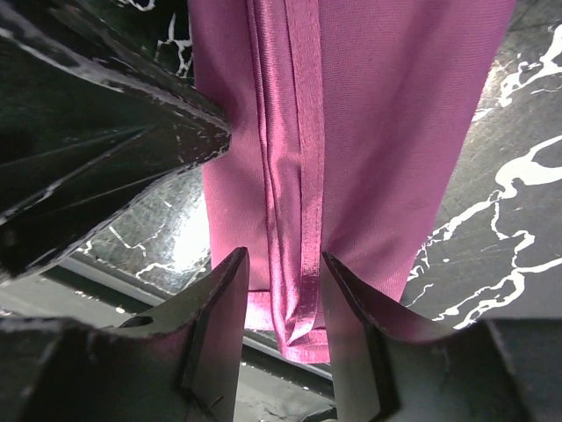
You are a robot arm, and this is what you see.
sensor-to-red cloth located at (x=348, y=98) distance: 115 mm
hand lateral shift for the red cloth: right: 23 mm
